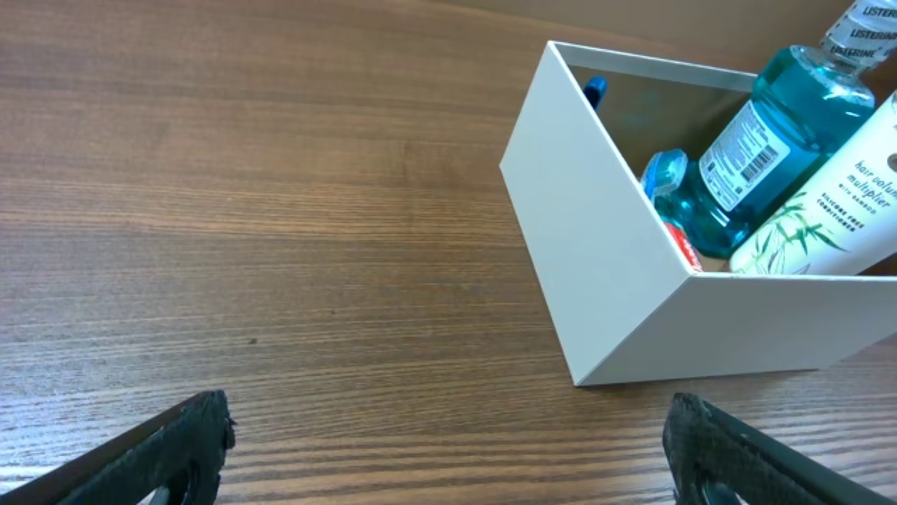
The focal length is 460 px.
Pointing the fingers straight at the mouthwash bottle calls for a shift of 0.210 metres right and 0.033 metres up.
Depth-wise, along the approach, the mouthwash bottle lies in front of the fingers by 0.205 metres.
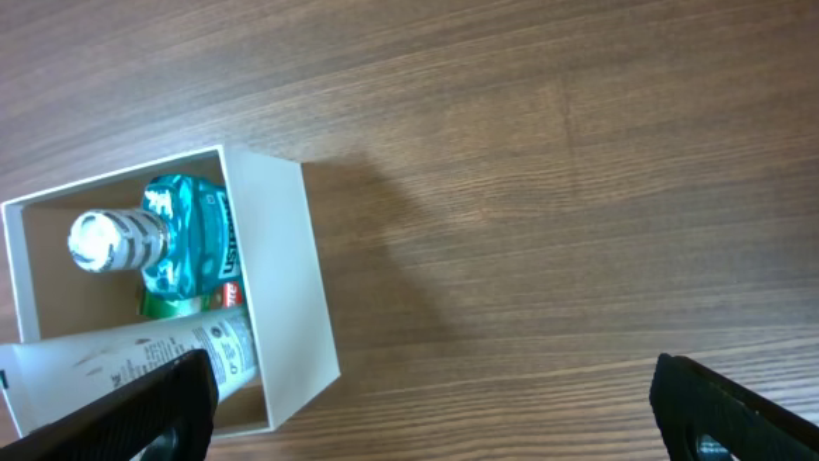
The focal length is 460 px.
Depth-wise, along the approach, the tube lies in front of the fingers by 0.082 metres.
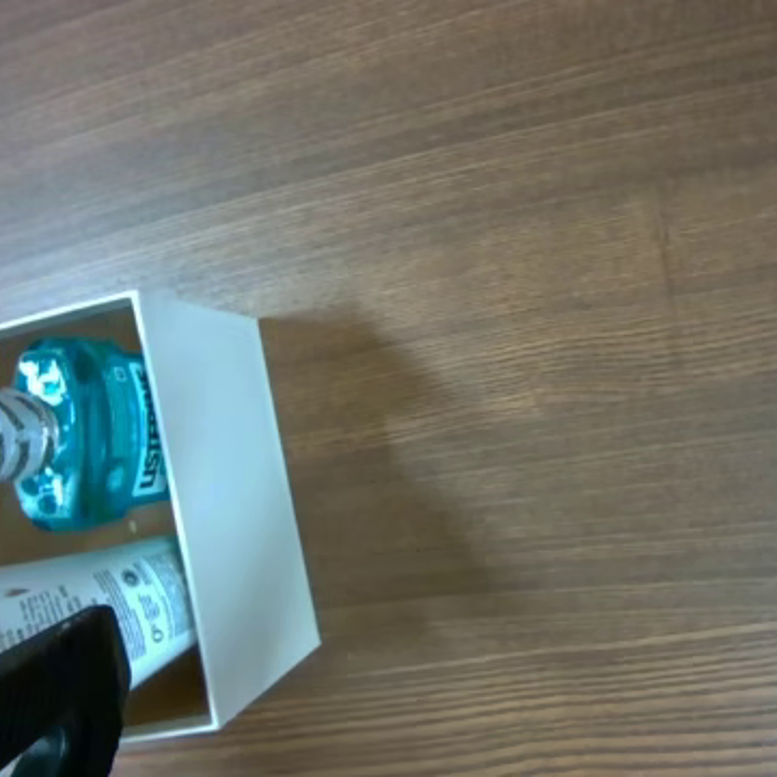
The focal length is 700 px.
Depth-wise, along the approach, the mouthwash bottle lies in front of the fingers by 0.152 metres.
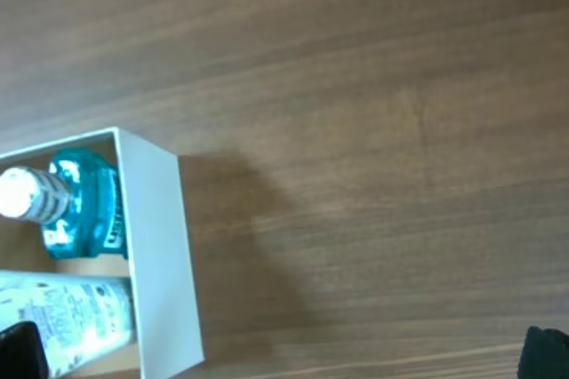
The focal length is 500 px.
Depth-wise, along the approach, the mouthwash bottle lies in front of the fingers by 0.203 metres.
